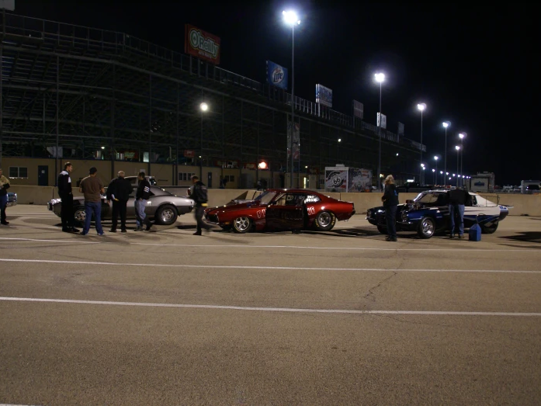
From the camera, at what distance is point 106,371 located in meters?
4.02

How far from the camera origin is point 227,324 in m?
5.44

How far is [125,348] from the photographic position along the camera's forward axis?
458 centimetres

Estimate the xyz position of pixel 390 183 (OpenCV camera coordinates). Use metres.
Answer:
(3.38, -0.55, 13.56)

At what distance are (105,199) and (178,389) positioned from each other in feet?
39.3

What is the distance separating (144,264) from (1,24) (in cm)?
3232

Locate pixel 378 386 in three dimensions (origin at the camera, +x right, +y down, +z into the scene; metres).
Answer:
(0.86, 1.46, 3.83)

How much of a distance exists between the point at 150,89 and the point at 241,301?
3782cm

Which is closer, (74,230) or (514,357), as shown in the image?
(514,357)

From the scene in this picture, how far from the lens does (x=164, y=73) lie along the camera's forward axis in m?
42.9

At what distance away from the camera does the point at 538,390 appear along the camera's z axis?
381cm

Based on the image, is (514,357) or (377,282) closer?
(514,357)

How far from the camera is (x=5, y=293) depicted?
259 inches

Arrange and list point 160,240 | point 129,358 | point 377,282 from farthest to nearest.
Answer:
1. point 160,240
2. point 377,282
3. point 129,358

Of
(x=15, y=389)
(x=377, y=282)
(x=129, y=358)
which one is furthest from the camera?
(x=377, y=282)

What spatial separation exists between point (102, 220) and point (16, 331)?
438 inches

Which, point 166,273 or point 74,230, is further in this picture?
point 74,230

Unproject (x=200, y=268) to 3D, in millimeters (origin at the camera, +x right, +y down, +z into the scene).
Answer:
(-1289, 1216, 8851)

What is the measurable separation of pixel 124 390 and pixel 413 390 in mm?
2243

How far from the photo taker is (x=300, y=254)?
11.1 metres

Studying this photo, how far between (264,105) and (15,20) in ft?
91.9

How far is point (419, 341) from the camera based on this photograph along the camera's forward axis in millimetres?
4950

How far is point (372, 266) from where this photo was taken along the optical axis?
9.53 meters
